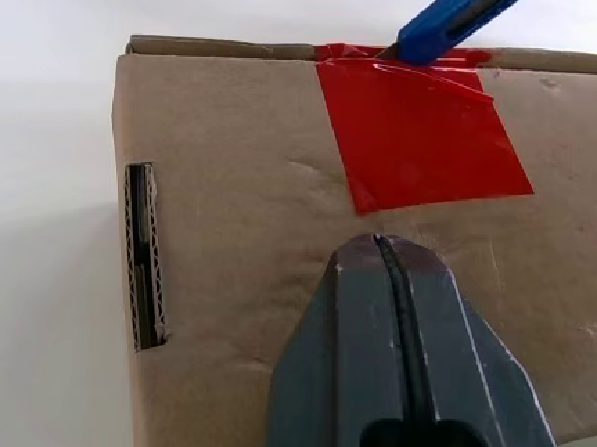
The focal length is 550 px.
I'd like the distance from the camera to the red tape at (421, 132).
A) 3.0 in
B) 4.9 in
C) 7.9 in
B
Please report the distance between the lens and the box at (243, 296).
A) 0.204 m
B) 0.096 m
B
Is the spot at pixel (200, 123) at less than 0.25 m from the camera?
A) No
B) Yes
B
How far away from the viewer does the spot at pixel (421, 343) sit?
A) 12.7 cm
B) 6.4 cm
B
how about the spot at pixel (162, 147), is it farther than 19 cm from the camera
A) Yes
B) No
B
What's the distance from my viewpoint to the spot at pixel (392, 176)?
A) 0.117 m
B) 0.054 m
A
